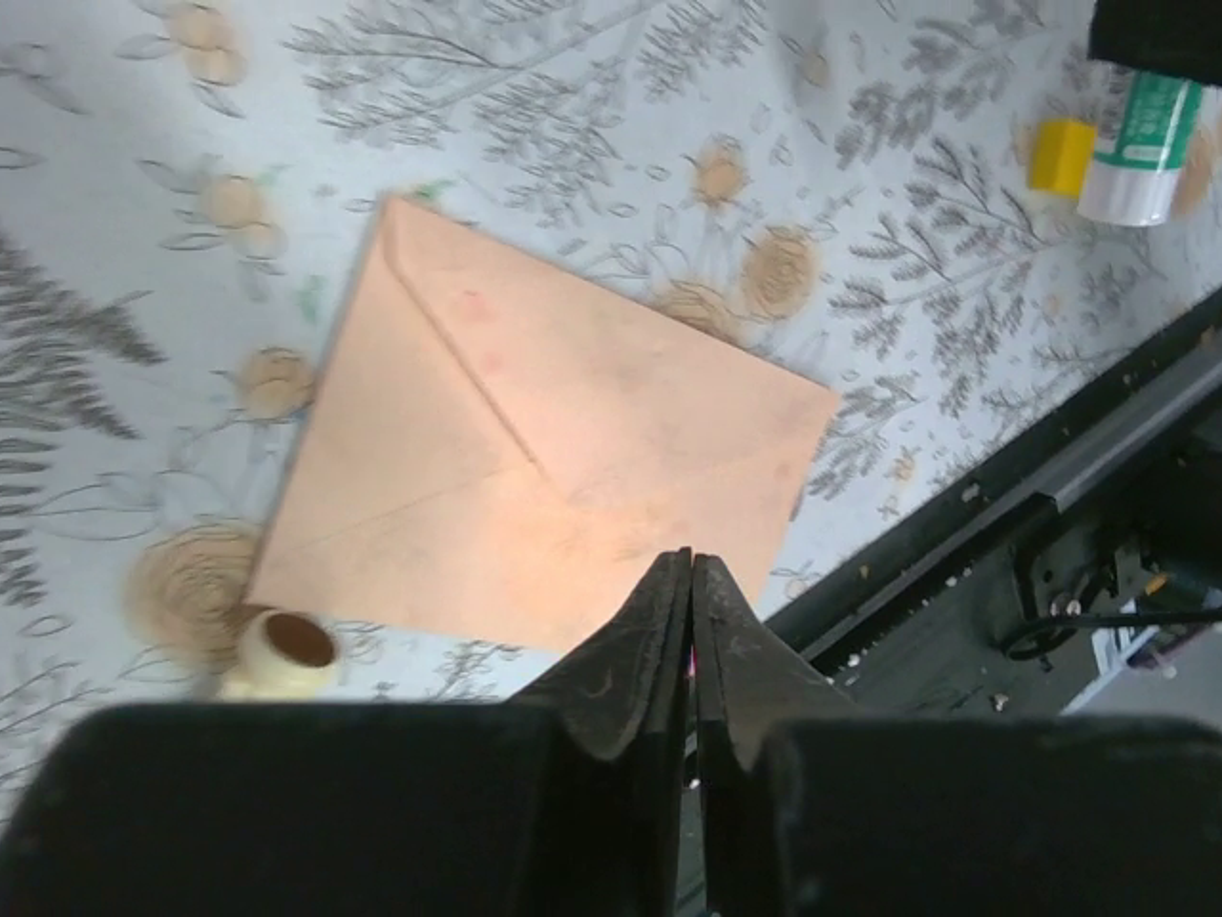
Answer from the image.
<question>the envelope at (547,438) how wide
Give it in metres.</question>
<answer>0.110 metres</answer>
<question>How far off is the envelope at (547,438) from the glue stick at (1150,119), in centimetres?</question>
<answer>17.0 centimetres</answer>
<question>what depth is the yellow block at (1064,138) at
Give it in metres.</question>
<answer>0.306 metres</answer>
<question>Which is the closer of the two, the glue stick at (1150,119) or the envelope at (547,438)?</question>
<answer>The glue stick</answer>
